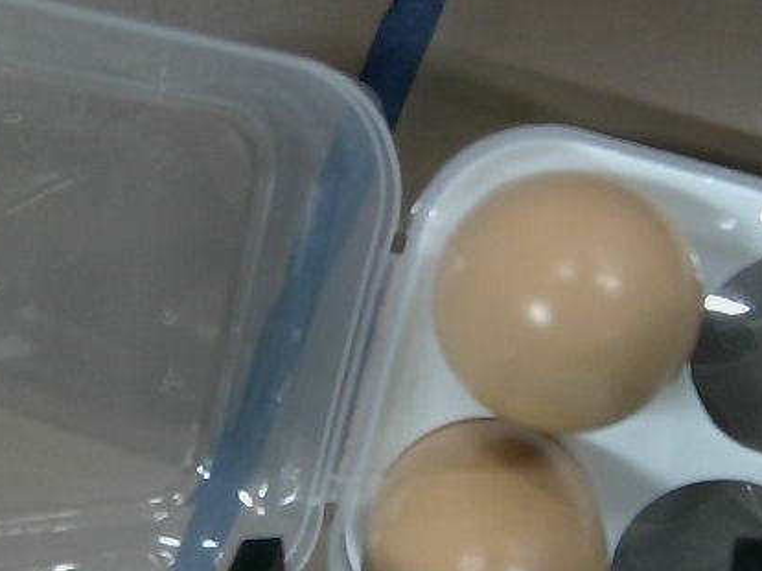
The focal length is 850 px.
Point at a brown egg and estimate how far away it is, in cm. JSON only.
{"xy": [486, 551], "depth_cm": 12.9}
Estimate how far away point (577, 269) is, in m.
0.118
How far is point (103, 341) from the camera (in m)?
0.179
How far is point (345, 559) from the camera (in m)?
0.155
